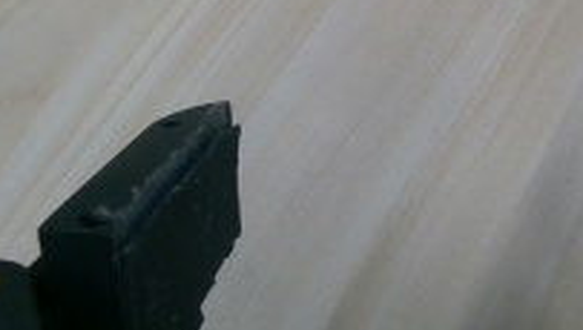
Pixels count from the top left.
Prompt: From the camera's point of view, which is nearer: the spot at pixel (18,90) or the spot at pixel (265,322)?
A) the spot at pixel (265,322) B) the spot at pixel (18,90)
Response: A

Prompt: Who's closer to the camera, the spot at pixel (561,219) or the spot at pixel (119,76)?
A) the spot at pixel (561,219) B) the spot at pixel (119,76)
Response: A

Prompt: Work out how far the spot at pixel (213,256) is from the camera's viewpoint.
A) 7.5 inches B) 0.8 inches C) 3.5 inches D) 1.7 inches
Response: C

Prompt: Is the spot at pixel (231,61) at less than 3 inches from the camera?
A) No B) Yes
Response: A

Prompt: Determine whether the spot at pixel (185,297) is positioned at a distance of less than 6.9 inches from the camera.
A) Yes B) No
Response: A

